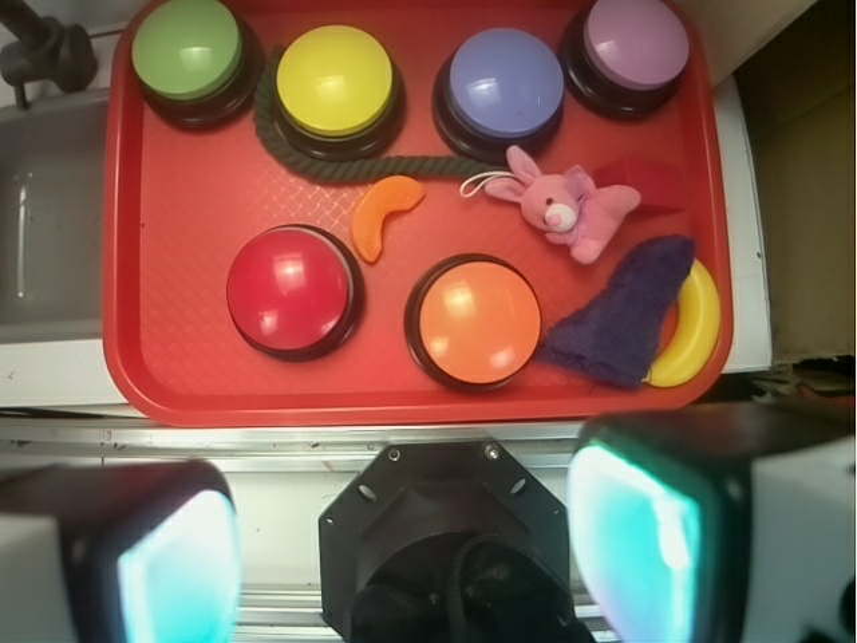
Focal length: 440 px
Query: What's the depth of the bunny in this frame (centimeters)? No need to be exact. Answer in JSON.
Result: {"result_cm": 26}
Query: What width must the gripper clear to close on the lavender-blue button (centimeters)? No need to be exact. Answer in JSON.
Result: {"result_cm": 7}
